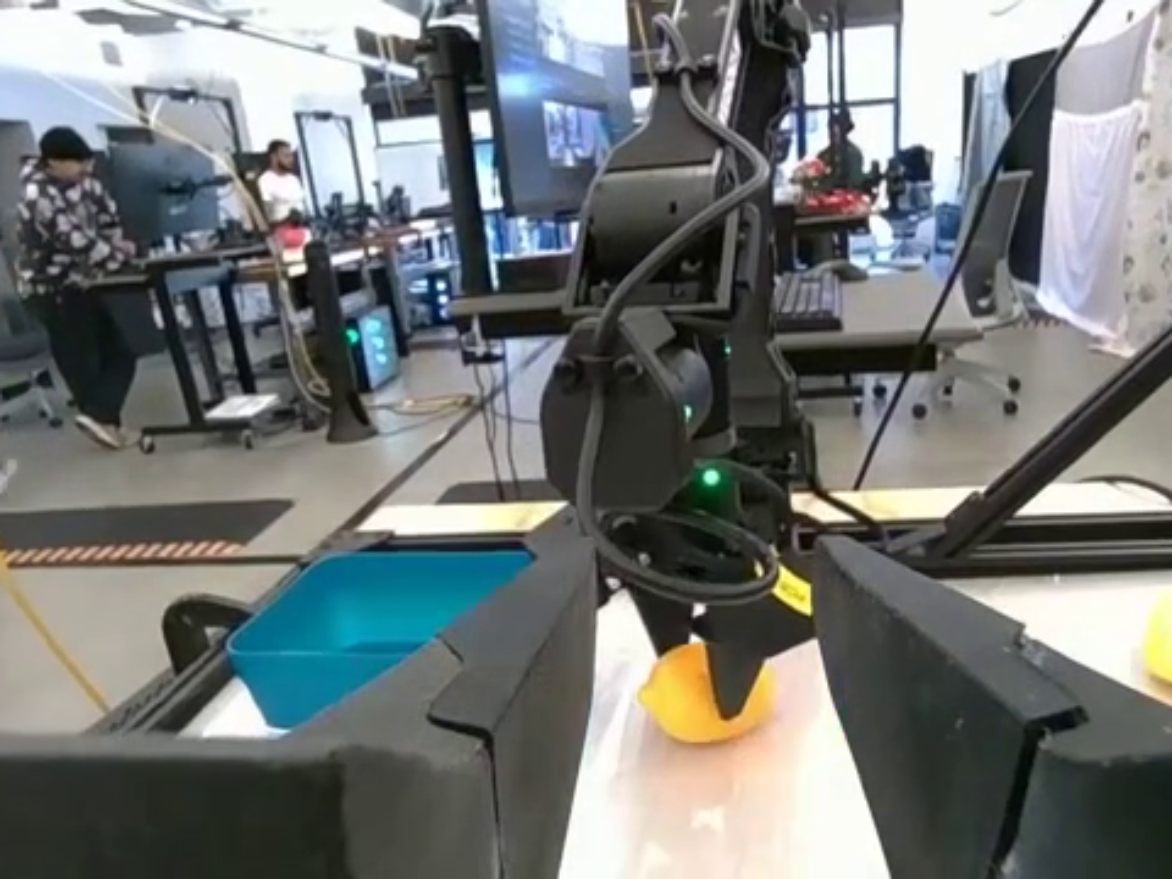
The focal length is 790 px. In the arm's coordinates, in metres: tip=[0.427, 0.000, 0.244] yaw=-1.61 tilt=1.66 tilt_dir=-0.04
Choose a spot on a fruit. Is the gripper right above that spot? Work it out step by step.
Fruit: at (704, 697)
Going straight down, the gripper lands: below the picture
Gap right in the picture ≈ 0.003 m
Gap up in the picture ≈ 0.277 m
Picture right, in the arm's axes = (cos(yaw), sin(yaw)) = (cos(-1.61), sin(-1.61)) = (-0.039, -0.999)
Picture up, in the arm's axes = (-sin(yaw), cos(yaw)) = (0.999, -0.039)
Move = gap right · picture right + gap up · picture up = 0.003 · (-0.039, -0.999) + 0.277 · (0.999, -0.039) = (0.277, -0.014) m
Target = tip + move = (0.427, 0.000) + (0.277, -0.014) = (0.704, -0.014) m
Distance to move = √(0.277² + (-0.014)²) = 0.277 m
Lined up (within 0.02 m)? 0.277 ≥ 0.02, so no
